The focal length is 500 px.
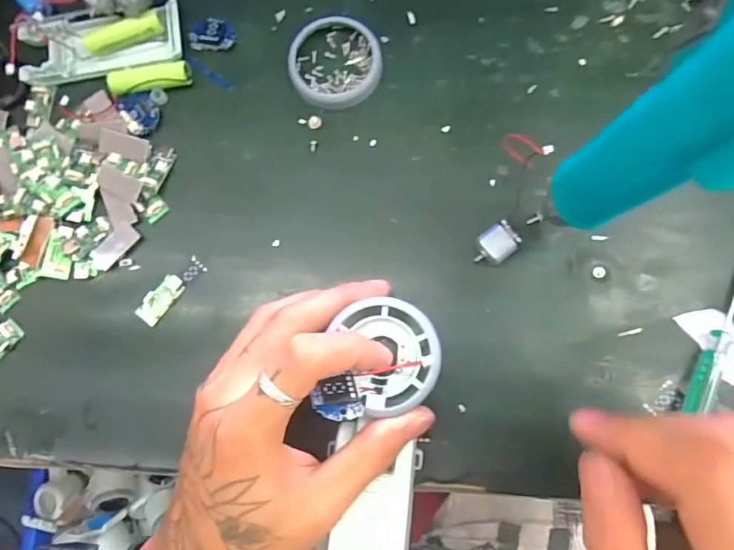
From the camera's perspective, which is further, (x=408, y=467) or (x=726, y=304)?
(x=726, y=304)

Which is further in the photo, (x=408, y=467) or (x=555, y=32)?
(x=555, y=32)

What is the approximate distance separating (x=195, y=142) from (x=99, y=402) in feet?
0.554

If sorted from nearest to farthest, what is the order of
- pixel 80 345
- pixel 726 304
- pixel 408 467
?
pixel 408 467
pixel 726 304
pixel 80 345

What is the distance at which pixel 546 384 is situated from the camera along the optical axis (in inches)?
11.14

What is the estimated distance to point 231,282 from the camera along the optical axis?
311mm

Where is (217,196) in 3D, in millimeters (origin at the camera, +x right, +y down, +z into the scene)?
(-94, -49, 320)

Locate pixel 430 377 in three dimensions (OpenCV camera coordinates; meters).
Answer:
(0.031, 0.049, 0.241)

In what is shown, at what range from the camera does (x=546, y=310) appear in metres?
0.290

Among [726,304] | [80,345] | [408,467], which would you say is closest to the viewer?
[408,467]

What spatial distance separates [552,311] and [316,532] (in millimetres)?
172

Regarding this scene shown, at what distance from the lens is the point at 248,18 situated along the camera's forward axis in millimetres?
334

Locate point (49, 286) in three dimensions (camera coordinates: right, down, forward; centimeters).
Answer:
(-19.5, 0.7, 31.8)

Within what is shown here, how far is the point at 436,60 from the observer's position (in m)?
0.321

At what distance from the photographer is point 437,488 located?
28.5 cm

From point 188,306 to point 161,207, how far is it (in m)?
0.066

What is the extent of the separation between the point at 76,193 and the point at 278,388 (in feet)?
0.670

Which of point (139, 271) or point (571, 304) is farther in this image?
point (139, 271)

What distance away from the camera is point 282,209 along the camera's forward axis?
0.315 meters

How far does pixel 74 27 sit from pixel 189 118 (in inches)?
3.65

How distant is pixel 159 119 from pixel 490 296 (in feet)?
0.782

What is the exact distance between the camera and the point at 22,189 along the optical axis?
311 millimetres

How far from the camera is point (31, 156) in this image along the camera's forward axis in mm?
318
